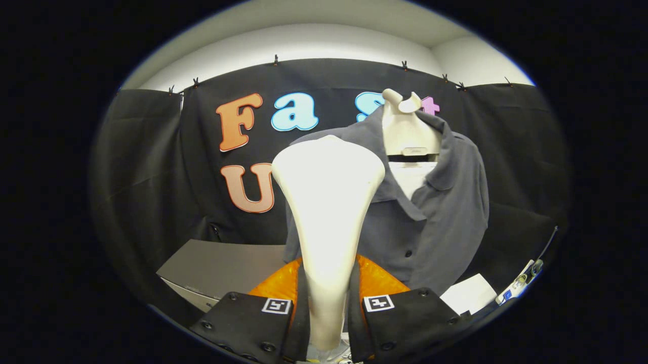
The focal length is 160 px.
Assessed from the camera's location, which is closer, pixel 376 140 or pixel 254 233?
pixel 376 140

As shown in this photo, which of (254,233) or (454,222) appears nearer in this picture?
(454,222)

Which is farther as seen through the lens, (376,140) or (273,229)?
(273,229)

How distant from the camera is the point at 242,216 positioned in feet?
3.252

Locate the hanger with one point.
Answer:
(405,128)

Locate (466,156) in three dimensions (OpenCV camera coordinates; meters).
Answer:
(0.306, -0.069, 0.260)

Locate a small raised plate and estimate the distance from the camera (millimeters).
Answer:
[414, 150], 255 millimeters

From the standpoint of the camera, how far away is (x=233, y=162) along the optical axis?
2.837 feet

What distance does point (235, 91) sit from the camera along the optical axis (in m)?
0.715

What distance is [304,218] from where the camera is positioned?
0.373ft

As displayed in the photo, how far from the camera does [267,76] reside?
720mm

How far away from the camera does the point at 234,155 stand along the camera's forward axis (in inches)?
33.54

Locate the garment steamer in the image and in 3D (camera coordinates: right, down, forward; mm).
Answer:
(328, 202), at (0, 15, 114)

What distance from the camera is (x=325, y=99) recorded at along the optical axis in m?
0.800

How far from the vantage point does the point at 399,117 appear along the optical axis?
0.859 ft

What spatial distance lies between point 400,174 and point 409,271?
9.61 inches

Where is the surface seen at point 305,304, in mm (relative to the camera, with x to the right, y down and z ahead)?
(-13, 79, 67)

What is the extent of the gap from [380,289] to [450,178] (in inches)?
11.19

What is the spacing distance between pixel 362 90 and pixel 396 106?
0.710m

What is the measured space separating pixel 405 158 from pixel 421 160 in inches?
1.44
